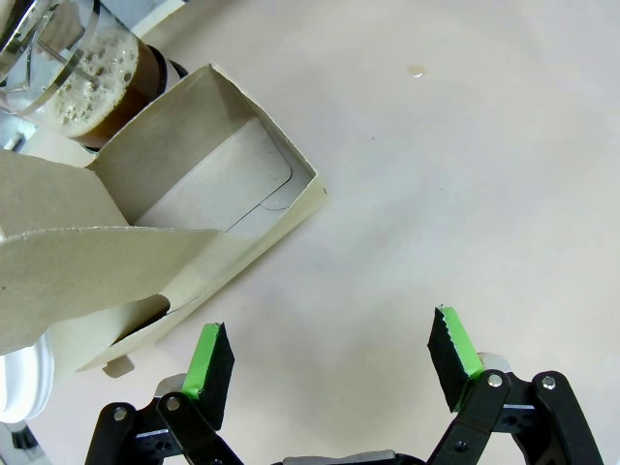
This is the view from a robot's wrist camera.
What depth does the camera see point (49, 138) at? 11.5 in
From this vantage point, how far off is point (364, 417)? 9.1 in
depth of point (186, 447) 2.9 in
